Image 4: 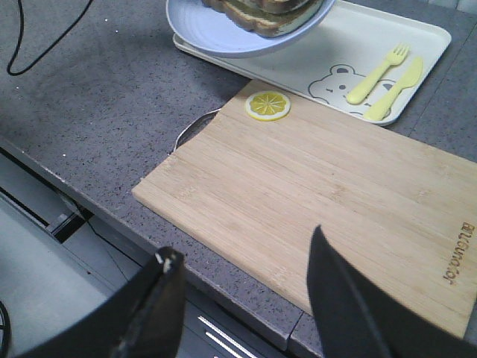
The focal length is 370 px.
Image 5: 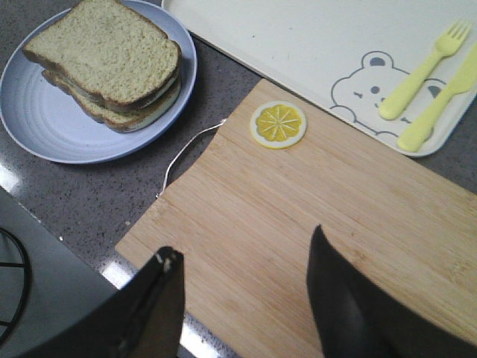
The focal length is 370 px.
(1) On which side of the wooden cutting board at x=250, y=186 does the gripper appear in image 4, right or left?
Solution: left
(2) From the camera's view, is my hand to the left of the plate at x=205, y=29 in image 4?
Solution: no
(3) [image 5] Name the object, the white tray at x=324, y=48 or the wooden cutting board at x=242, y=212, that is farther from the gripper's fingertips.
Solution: white tray
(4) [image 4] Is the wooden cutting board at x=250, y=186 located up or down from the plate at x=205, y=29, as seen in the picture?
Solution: down
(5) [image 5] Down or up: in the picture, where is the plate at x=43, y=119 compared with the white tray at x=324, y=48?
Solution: down
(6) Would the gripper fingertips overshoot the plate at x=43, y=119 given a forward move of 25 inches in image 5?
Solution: yes
